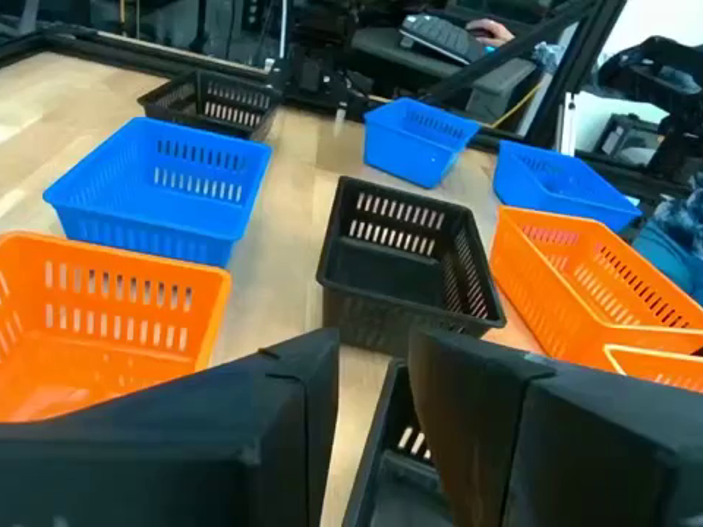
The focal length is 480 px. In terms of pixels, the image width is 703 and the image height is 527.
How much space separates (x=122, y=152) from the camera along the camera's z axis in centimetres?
40.5

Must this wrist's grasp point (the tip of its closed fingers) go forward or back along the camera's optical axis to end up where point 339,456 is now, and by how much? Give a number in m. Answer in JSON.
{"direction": "forward", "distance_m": 0.151}

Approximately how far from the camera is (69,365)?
264 millimetres

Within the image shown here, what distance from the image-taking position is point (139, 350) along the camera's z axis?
0.943 feet

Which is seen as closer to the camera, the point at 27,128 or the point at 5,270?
the point at 5,270

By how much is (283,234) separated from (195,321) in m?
0.177

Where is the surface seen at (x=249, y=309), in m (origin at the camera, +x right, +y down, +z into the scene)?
(-0.075, 0.034, 0.346)

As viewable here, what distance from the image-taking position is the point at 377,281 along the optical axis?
0.426 meters

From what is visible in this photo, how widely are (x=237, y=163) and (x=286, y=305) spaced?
6.80 inches

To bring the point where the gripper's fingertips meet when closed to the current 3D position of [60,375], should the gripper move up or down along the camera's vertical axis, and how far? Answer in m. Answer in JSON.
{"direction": "down", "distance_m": 0.044}

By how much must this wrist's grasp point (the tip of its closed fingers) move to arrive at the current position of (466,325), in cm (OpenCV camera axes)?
(7.6, 2.4, 22.8)

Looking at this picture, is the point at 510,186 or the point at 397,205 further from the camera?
the point at 510,186

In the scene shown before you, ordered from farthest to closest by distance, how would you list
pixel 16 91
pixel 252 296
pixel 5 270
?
1. pixel 16 91
2. pixel 252 296
3. pixel 5 270

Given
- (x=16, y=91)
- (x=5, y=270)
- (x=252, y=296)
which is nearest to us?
(x=5, y=270)

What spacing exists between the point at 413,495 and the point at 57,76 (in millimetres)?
710

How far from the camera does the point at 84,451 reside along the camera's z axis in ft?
0.106

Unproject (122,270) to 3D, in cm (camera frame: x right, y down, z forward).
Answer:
(-13.4, 0.4, 26.9)

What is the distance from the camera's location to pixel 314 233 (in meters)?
0.462

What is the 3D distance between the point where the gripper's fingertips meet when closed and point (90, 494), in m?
0.080

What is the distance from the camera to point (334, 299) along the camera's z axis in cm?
32.5

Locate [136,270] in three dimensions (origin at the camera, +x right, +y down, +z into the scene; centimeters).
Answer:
(-12.5, 0.4, 26.9)

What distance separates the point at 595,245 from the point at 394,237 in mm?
219

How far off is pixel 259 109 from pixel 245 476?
64.9 cm

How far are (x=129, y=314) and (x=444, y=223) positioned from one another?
303 mm

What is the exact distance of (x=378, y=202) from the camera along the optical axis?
464mm

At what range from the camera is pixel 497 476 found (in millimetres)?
68

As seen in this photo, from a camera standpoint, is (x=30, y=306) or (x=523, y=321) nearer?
(x=30, y=306)
